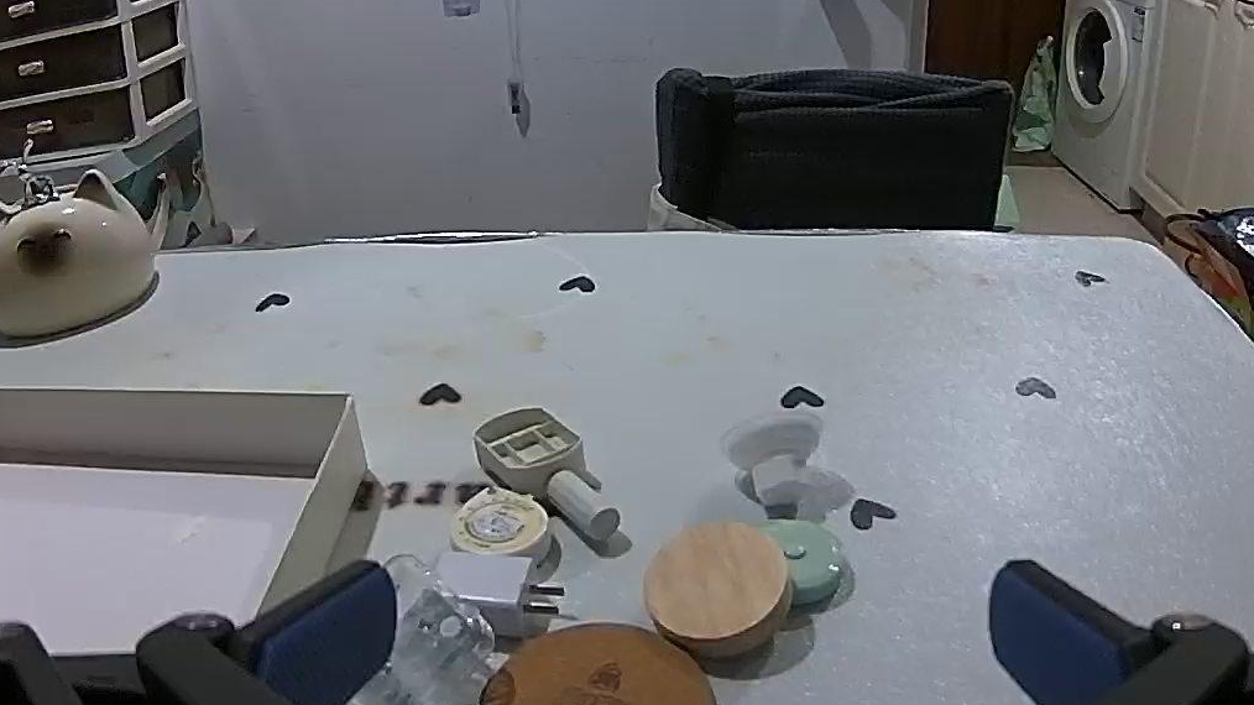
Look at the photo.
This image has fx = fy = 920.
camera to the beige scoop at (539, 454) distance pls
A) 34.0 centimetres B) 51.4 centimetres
B
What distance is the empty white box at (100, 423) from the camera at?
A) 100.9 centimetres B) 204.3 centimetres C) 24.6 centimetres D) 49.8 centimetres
D
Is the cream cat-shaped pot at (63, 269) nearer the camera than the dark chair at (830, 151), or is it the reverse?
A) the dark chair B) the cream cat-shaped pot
B
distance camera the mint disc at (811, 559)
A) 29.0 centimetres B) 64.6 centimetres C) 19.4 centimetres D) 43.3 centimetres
D
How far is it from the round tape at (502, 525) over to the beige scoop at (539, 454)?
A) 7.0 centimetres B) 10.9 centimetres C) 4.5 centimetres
A
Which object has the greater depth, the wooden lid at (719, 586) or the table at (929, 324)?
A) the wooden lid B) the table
B
